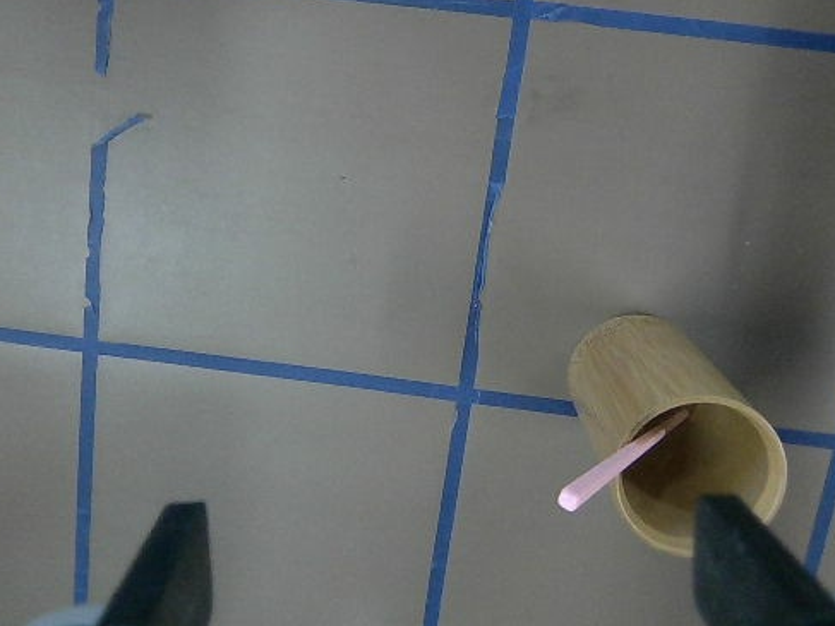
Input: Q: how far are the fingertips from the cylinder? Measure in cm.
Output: 27.8
